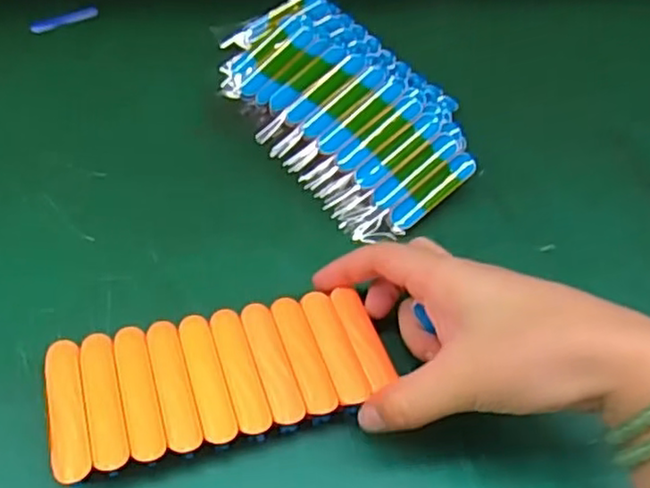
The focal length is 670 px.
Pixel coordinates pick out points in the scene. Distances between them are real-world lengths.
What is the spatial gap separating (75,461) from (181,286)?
114 millimetres

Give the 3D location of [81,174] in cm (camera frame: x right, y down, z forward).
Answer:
(-15.0, -4.3, 40.8)

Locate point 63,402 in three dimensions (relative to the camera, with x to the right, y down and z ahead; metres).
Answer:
(-0.116, 0.070, 0.292)

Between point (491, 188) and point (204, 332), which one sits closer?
point (204, 332)

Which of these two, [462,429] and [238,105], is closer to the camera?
[462,429]

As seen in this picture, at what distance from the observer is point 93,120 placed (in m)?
0.43

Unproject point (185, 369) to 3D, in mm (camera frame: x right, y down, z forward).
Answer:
(-65, 58, 309)

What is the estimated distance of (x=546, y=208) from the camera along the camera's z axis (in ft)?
1.36

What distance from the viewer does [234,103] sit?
437mm

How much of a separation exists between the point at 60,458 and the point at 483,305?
0.19 meters

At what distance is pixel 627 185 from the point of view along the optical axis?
42.9cm

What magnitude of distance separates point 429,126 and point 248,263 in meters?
0.14

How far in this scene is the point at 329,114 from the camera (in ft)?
1.34

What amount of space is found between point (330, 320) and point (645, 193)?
0.23 meters

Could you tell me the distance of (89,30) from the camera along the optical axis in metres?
0.49

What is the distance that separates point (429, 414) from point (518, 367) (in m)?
0.04

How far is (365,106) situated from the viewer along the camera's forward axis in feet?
1.34

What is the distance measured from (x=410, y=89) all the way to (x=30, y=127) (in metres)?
0.24

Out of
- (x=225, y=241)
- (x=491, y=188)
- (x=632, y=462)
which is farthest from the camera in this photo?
(x=491, y=188)

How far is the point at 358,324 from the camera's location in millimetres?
333

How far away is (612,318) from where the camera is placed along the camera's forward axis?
0.854 feet

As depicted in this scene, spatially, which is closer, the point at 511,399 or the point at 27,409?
the point at 511,399

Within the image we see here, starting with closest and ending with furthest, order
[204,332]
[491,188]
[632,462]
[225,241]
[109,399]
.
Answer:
[632,462] < [109,399] < [204,332] < [225,241] < [491,188]
